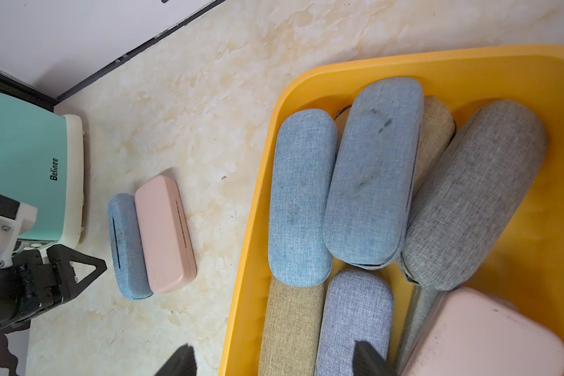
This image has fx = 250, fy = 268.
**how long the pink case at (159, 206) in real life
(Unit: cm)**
16.9 centimeters

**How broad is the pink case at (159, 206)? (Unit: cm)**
7.6 centimeters

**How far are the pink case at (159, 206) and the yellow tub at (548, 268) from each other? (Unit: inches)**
17.1 inches

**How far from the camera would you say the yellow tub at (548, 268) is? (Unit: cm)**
18.9 centimeters

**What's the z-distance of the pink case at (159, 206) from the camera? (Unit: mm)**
387 millimeters

